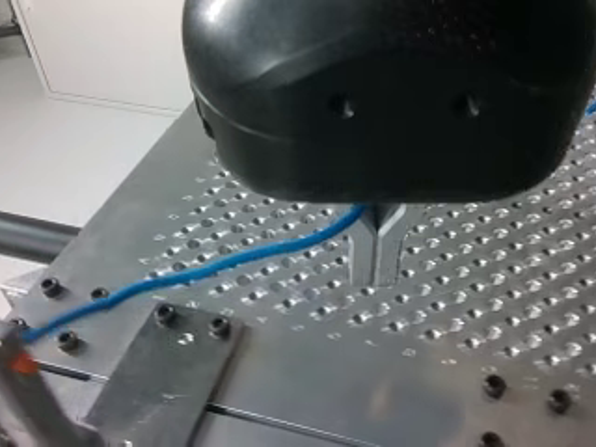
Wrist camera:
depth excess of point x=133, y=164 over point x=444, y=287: 124.6 centimetres
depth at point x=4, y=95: 183.3 centimetres
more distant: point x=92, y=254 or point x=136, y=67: point x=136, y=67
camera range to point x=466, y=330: 29.7 centimetres
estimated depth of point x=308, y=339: 29.6 centimetres
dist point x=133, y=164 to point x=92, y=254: 127.3 centimetres
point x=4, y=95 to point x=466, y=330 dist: 188.7 centimetres
